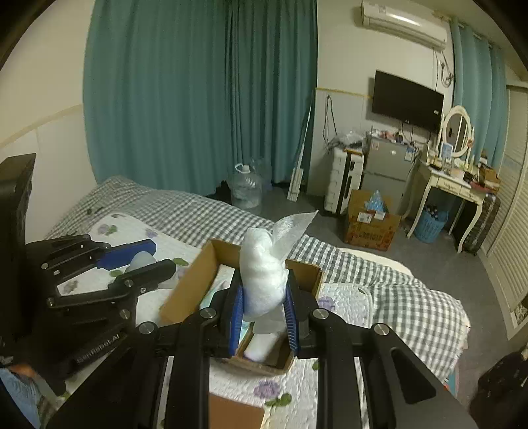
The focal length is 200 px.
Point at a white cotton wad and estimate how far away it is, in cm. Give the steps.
Location: (264, 252)
Opposite edges: (240, 251), (285, 268)
Apparent span = √((285 - 240)² + (268 - 251)²) = 48 px
Physical span ≈ 2.6 cm
Distance = focal length · physical span / apparent span = 200 · 2.6 / 48 = 10.8 cm
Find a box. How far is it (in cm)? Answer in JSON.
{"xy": [369, 228], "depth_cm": 139.9}
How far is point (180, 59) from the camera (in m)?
1.13
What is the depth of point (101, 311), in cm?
8.3
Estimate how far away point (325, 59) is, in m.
1.43
